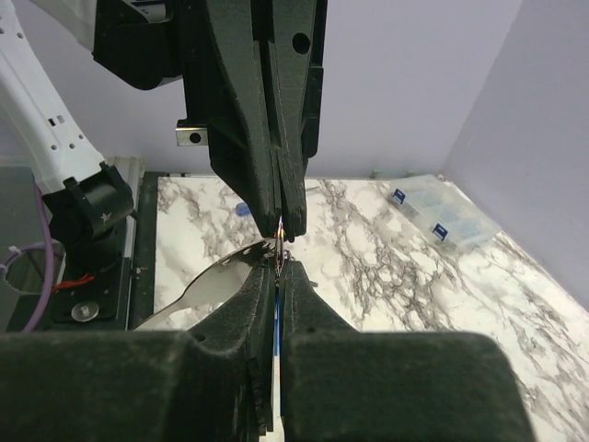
How far would I have to move to get from the spot at column 420, row 63 to the spot at column 57, row 130 in a straight line in centimetres? Just the number.

67.9

What distance separates the spot at column 83, row 53 from the camera in centimetres? Just the number.

58.4

What's the distance from my viewpoint to the spot at column 420, row 63 in centimetres? Just the number.

75.5

The spot at column 57, row 130 or the spot at column 519, row 193, which one's closer?

spot at column 57, row 130

How much farther from the camera is the spot at column 519, row 202 than the spot at column 494, row 317 in centimetres? Just the number.

18.5

Can you tell how far the spot at column 494, row 184 is from the camera in centimetres? Just the number.

81.8

